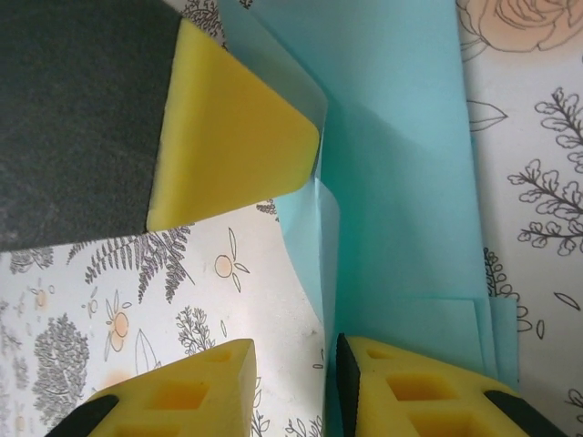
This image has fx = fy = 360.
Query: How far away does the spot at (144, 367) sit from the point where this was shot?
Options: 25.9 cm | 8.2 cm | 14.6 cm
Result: 14.6 cm
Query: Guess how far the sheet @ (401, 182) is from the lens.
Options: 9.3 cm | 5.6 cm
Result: 9.3 cm
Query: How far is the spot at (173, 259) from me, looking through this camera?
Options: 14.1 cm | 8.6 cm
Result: 14.1 cm
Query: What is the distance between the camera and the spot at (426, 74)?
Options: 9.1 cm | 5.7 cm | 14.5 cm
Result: 9.1 cm
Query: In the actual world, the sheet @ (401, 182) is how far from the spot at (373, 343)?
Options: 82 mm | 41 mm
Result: 41 mm
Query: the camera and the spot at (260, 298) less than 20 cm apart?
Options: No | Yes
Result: Yes
